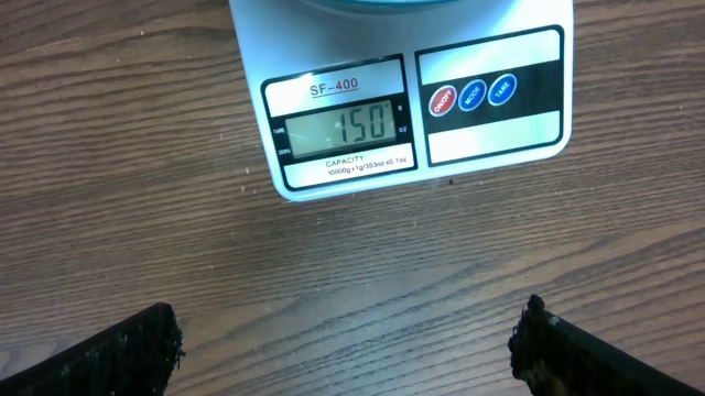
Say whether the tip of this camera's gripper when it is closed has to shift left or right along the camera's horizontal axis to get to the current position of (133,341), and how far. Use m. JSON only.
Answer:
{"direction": "left", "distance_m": 0.047}

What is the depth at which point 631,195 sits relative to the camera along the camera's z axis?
19.9cm

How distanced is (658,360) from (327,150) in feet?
0.79

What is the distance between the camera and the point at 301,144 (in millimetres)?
178

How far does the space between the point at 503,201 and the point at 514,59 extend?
0.249 feet

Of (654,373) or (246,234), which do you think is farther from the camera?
(246,234)

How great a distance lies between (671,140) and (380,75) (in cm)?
16.5

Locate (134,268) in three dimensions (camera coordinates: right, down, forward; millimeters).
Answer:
(-130, 41, 210)

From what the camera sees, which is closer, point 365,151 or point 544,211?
point 365,151

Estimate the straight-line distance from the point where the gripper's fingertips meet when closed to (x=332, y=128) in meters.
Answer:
0.11

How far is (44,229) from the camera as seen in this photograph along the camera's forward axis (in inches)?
8.07

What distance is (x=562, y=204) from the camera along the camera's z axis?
0.659ft

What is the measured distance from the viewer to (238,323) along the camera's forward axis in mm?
217

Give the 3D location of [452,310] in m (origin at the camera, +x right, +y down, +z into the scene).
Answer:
(0.059, 0.067, 0.215)

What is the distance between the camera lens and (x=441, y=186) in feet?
0.65

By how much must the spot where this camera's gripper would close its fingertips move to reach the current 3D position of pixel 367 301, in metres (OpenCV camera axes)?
(0.009, 0.028, 0.118)

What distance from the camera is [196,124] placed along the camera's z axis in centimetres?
19.3

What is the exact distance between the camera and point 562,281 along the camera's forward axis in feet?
0.69

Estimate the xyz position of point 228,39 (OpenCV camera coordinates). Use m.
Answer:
(-0.065, -0.083, 0.184)

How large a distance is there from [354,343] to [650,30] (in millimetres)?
236

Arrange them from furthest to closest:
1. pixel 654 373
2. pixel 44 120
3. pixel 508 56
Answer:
pixel 44 120
pixel 508 56
pixel 654 373

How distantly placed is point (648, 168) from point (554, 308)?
95 millimetres

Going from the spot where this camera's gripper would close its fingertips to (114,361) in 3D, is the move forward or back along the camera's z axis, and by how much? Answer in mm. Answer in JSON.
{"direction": "back", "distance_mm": 24}

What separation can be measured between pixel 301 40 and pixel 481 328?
19.0 cm

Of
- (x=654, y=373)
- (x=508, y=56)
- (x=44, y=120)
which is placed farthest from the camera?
(x=44, y=120)

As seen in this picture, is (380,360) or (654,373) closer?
(654,373)

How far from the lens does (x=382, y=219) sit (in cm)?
20.4
